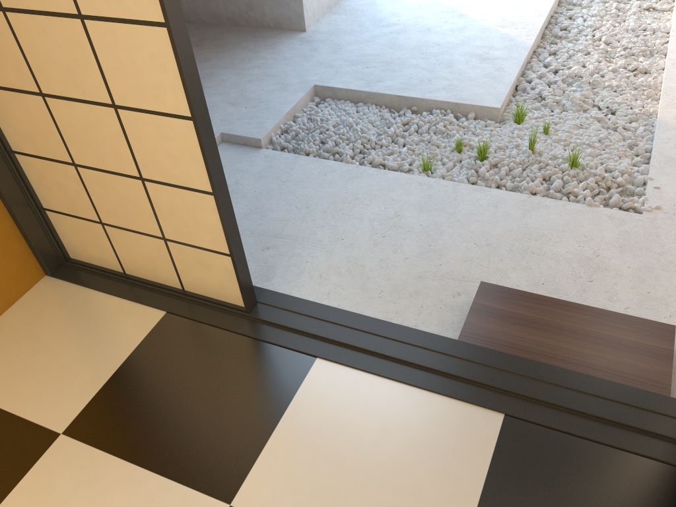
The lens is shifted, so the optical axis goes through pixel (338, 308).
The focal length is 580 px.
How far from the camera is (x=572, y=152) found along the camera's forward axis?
10.2 ft

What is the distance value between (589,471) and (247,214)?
196 cm

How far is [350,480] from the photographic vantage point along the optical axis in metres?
1.73

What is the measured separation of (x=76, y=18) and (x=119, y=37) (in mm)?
136

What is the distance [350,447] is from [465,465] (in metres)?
0.35

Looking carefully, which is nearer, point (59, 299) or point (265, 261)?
point (59, 299)

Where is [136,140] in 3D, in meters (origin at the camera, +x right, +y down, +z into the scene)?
(-0.64, -0.53, 1.84)

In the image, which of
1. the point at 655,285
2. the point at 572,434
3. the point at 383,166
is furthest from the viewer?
the point at 383,166

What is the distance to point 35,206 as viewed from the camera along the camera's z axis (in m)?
2.32

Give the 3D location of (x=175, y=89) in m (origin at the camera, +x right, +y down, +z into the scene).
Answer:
(-0.45, -0.61, 1.63)

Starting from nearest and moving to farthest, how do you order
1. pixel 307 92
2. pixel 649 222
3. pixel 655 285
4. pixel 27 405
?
pixel 27 405
pixel 655 285
pixel 649 222
pixel 307 92

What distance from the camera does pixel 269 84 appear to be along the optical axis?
3.81 metres

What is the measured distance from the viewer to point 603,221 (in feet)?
8.76

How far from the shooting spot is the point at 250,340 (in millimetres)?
2157

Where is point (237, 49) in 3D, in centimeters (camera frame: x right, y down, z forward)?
(-74, -190, 426)

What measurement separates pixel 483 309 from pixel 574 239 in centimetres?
70

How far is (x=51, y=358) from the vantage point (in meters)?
2.17

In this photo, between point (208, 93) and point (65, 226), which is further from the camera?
point (208, 93)

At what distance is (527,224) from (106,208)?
1.82m

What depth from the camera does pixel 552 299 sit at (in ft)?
7.29

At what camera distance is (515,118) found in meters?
3.37

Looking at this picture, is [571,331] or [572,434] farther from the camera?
[571,331]

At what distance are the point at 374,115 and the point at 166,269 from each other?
6.20ft
